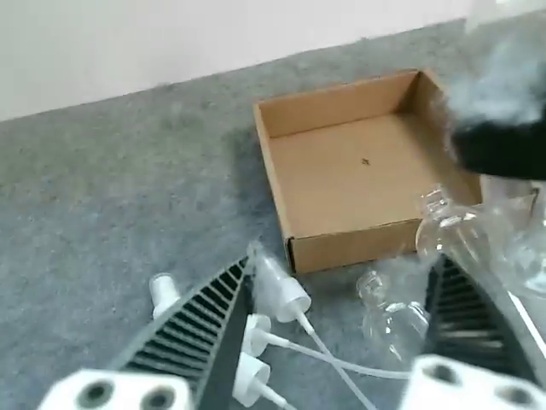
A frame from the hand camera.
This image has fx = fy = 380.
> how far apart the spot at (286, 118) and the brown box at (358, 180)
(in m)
About 0.085 metres.
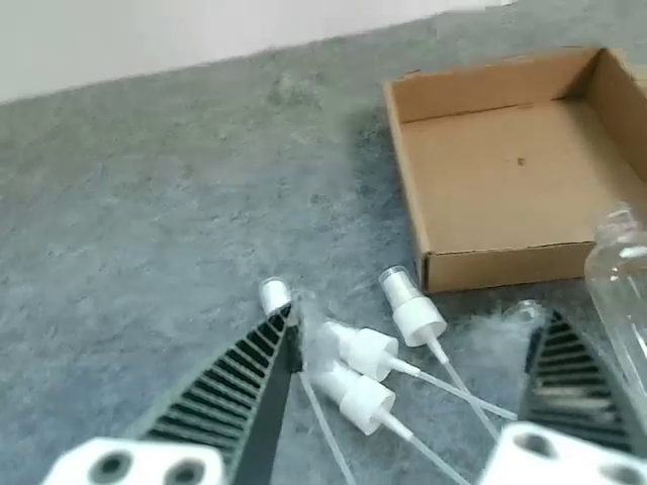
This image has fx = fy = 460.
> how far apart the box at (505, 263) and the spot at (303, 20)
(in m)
About 0.301 metres.
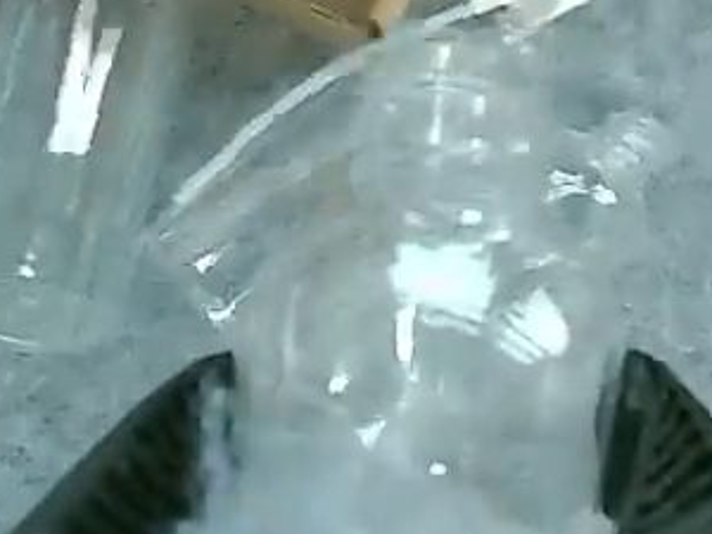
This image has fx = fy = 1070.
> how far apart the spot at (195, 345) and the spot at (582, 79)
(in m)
About 0.126 metres.
